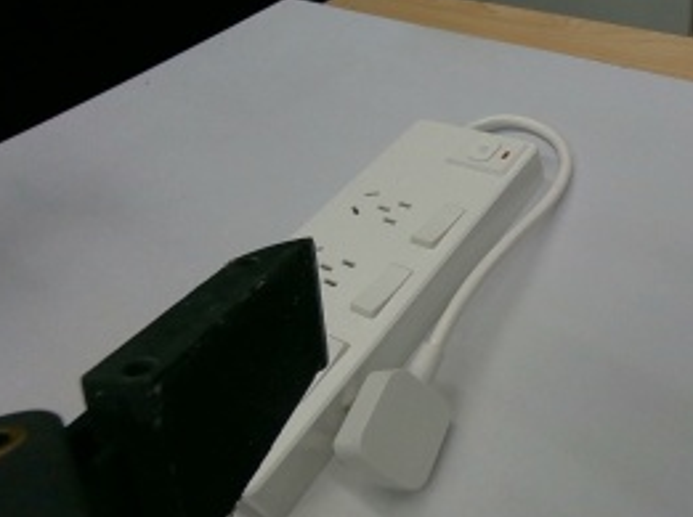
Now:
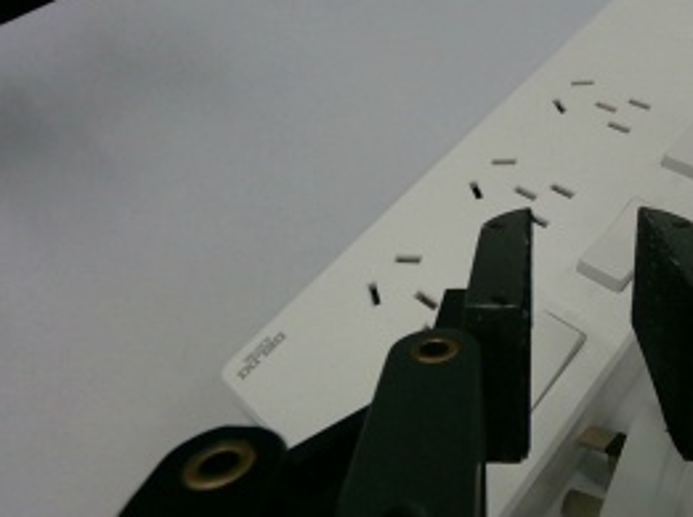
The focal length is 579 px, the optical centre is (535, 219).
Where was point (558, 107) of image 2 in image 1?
[354, 211]
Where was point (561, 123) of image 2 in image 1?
[354, 221]
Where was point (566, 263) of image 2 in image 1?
[344, 306]
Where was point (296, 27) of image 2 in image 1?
[184, 165]
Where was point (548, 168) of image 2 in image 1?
[342, 250]
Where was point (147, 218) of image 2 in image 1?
[63, 316]
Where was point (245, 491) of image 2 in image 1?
on the gripper
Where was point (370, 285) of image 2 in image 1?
hidden
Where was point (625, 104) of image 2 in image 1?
[396, 205]
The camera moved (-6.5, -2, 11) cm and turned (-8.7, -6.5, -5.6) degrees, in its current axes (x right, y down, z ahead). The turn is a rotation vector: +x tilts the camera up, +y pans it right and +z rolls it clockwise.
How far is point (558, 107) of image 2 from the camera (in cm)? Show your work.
In image 1: (354, 211)
Lens distortion: small
With the camera's turn undone = (354, 211) rotated by (8.7, 6.5, 5.6) degrees = (428, 109)
Disparity in x = 428 − 558 = -130 px
Pixels from centre = 428 − 535 = -107 px
Depth = (focal length × move right − pixels from centre × move ahead) / disparity = (579 × (-6.5) − (-107) × 11) / (-130) = (-3763.5 − (-1177)) / (-130) = -2586.5 / (-130) = 19.9 cm
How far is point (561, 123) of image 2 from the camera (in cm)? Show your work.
In image 1: (354, 221)
Lens distortion: small
With the camera's turn undone = (354, 221) rotated by (8.7, 6.5, 5.6) degrees = (427, 119)
Disparity in x = 427 − 561 = -134 px
Pixels from centre = 427 − 535 = -108 px
Depth = (focal length × move right − pixels from centre × move ahead) / disparity = (579 × (-6.5) − (-108) × 11) / (-134) = (-3763.5 − (-1188)) / (-134) = -2575.5 / (-134) = 19.2 cm
